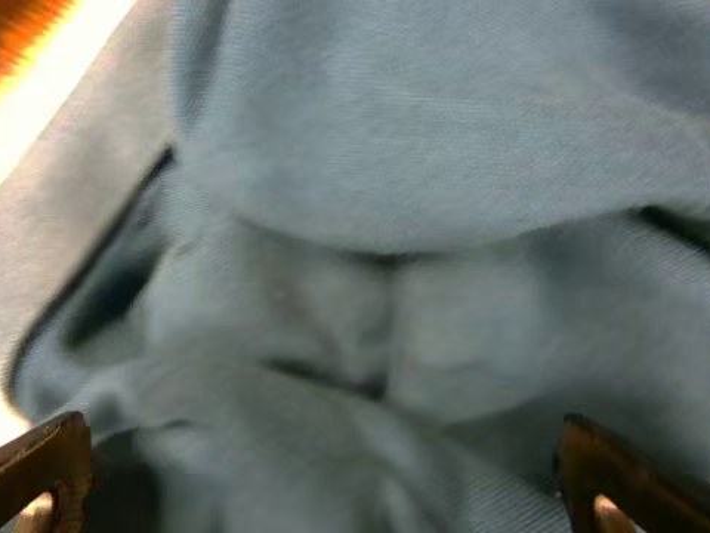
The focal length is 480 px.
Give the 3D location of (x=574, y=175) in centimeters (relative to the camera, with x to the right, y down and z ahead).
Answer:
(4.5, -1.9, 10.2)

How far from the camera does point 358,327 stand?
13.4 cm

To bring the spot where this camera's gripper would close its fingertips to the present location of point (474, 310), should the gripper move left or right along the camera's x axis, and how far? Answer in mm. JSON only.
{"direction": "right", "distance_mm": 38}

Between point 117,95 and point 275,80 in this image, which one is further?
point 117,95

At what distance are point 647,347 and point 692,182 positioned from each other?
0.148ft

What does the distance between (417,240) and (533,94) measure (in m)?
0.040

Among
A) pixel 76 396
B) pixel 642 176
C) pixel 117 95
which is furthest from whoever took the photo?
pixel 117 95

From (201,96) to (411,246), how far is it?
61mm

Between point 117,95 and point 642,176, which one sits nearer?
point 642,176

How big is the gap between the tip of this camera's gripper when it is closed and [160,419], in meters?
0.048

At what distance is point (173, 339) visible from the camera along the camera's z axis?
4.95 inches

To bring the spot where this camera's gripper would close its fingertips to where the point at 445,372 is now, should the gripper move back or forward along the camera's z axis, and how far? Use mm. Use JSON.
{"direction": "forward", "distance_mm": 37}

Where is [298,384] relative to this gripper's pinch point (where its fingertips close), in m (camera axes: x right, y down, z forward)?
(-0.009, -0.002, 0.034)

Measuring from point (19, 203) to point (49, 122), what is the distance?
30mm

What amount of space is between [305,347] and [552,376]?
67 millimetres

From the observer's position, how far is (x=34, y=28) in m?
0.153

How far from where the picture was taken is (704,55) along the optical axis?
109 millimetres

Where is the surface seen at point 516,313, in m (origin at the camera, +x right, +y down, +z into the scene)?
(0.042, 0.012, 0.129)

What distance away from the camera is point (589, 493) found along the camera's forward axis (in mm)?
87

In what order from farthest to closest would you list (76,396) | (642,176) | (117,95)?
1. (117,95)
2. (76,396)
3. (642,176)

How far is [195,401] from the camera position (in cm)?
11.8

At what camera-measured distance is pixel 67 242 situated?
131mm

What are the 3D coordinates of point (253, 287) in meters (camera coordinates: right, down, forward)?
(-0.027, 0.006, 0.126)

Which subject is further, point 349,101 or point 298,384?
point 298,384

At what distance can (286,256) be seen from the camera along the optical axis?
0.130 m

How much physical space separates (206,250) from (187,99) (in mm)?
39

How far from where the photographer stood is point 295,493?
0.118 meters
